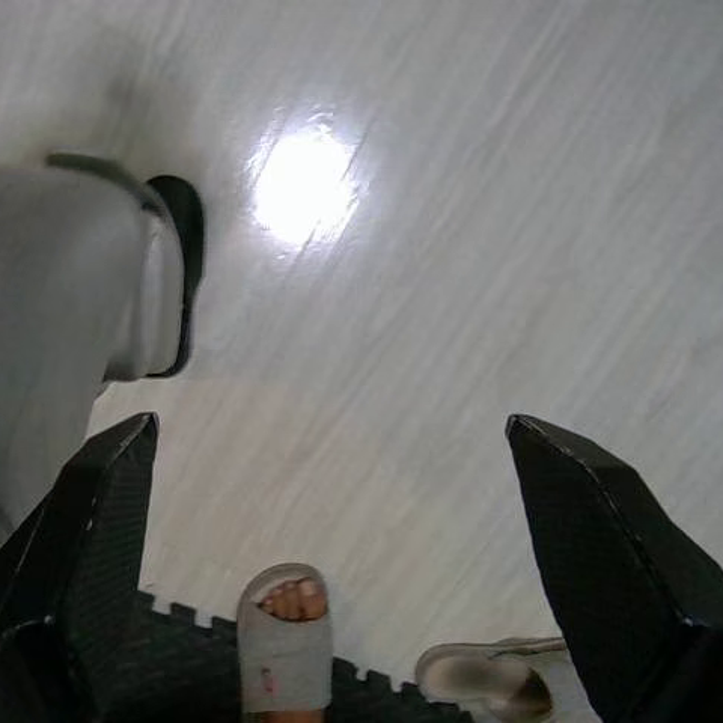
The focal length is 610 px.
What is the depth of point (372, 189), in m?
0.543
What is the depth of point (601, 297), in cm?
58.6
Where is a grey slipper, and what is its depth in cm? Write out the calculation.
Pixel: (285, 640)
Opposite edges: (238, 643), (329, 636)
Size in the image = sqrt((329 - 238)^2 + (643 - 636)^2) = 91 px
Real size ≈ 10.3 cm
Distance = focal length * real size / size in the image = 610 * 10.3 / 91 = 69.0 cm
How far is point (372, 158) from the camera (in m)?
0.536
